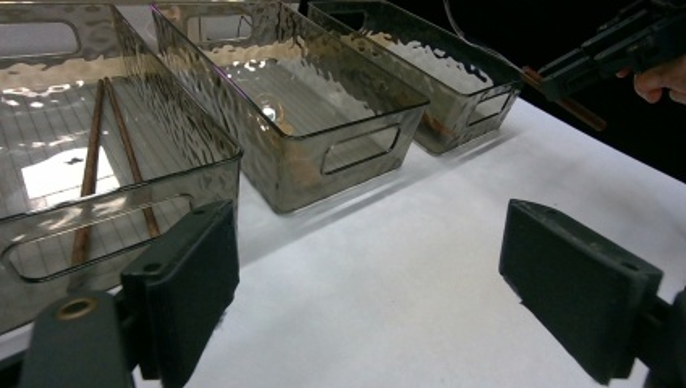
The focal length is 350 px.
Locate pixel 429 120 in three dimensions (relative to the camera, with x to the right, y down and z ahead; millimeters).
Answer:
(92, -79, 375)

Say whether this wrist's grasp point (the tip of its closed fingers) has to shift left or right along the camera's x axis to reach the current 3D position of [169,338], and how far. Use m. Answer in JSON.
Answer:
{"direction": "left", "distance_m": 0.042}

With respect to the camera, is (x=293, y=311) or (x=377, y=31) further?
(x=377, y=31)

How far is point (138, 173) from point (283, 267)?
0.463ft

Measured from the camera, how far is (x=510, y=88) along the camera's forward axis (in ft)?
1.32

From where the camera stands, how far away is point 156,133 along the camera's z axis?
31.8 centimetres

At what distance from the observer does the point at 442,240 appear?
29.6cm

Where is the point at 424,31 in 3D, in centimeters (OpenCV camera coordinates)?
(11.9, -23.9, 51.2)

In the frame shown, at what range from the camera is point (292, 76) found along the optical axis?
17.85 inches

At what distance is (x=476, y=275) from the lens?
275 millimetres

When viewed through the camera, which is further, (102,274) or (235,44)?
(235,44)

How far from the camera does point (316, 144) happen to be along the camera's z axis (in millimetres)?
245

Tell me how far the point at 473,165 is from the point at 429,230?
0.426 ft

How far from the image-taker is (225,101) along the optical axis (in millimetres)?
283

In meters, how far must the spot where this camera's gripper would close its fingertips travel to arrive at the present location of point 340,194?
0.20

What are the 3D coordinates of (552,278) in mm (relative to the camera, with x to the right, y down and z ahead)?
(48, 19, 80)

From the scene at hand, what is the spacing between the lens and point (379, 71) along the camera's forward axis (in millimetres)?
345

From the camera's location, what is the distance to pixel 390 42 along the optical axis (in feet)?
1.84

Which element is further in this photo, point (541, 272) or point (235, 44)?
point (235, 44)

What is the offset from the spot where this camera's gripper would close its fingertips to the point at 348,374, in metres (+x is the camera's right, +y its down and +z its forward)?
(-0.006, 0.096, 0.088)

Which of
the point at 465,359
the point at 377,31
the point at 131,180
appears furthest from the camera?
the point at 377,31

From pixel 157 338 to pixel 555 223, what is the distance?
0.288ft

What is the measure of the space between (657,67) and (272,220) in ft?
1.08

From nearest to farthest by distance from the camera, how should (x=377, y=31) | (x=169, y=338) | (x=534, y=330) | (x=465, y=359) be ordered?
(x=169, y=338) → (x=465, y=359) → (x=534, y=330) → (x=377, y=31)

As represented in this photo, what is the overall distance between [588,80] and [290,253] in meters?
0.29

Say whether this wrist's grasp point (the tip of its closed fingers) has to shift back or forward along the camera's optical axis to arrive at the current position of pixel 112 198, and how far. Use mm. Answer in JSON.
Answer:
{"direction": "forward", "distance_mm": 54}
